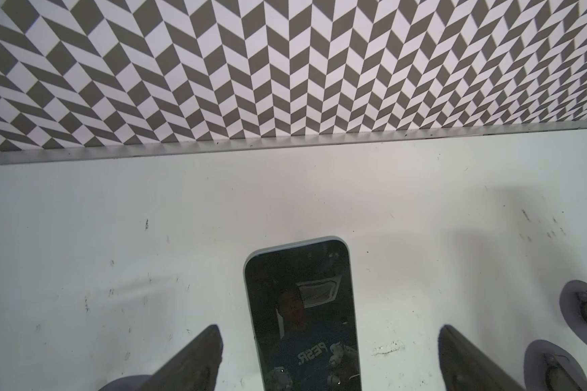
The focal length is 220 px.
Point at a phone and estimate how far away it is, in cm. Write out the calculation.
Location: (297, 276)
Edge pixels: (252, 322), (354, 312)
Size in the image = sqrt((354 - 252)^2 + (322 - 312)^2) = 102 px
Physical size: about 7.3 cm
Distance from the camera = focal length * physical size / size in the image = 220 * 7.3 / 102 = 15.7 cm
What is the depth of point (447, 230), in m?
0.34
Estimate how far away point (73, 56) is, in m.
0.24
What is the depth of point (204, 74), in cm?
28.0
